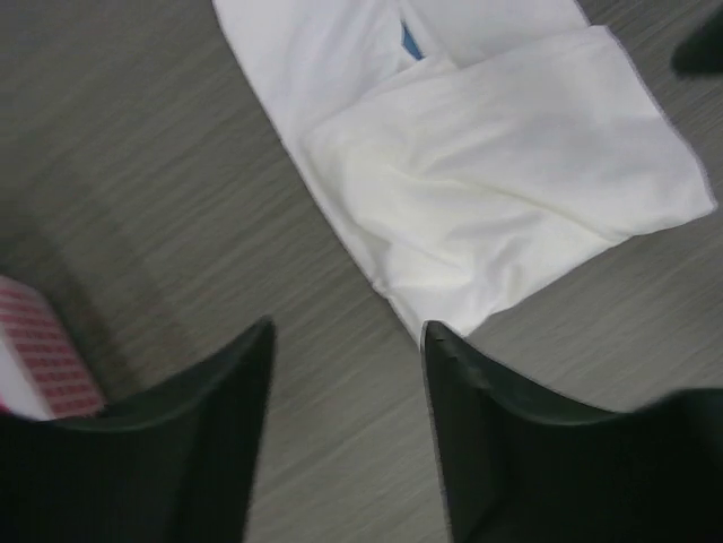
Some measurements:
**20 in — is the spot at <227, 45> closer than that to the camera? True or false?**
true

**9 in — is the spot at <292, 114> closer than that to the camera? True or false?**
false

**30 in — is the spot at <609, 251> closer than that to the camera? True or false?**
true

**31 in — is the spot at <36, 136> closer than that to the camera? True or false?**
true

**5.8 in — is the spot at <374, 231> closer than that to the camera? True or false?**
false

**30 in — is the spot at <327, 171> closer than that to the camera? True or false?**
true

